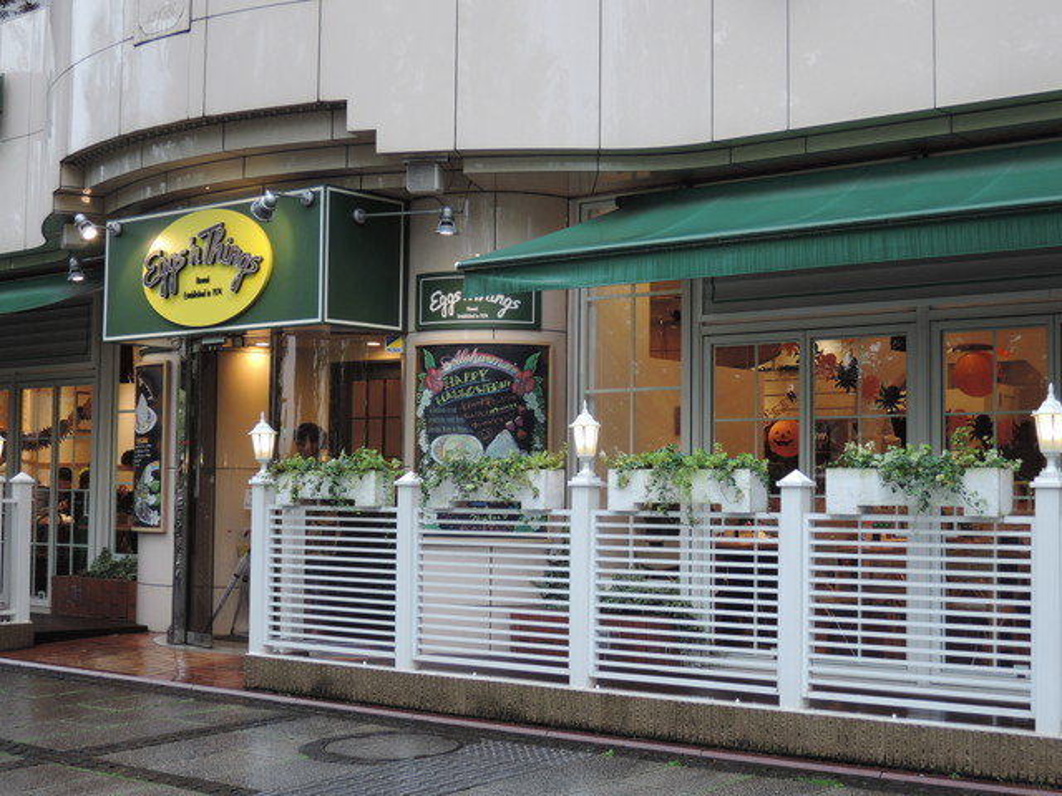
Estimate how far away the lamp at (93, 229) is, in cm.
1371.8
